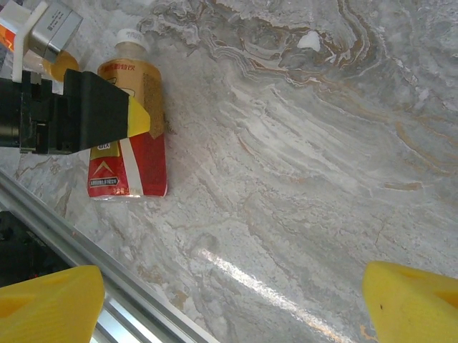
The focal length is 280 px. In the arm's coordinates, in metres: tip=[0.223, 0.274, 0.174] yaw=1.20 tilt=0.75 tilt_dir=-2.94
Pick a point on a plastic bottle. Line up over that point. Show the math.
Plastic bottle: at (128, 146)
Spot straight below the gripper: (317, 241)
Offset right in the image ≈ -0.153 m
Offset up in the image ≈ 0.087 m
Image right, in the arm's axes = (cos(yaw), sin(yaw)) = (cos(1.20), sin(1.20)) = (0.362, 0.932)
Image up, in the arm's axes = (-sin(yaw), cos(yaw)) = (-0.932, 0.362)
Move = offset right × image right + offset up × image up = -0.153 × (0.362, 0.932) + 0.087 × (-0.932, 0.362) = (-0.136, -0.111) m
Goal = tip + move = (0.223, 0.274) + (-0.136, -0.111) = (0.087, 0.163) m
Distance to move = √((-0.136)² + (-0.111)²) = 0.176 m
Lined up before moving (within 0.02 m)? 0.176 ≥ 0.02, so no
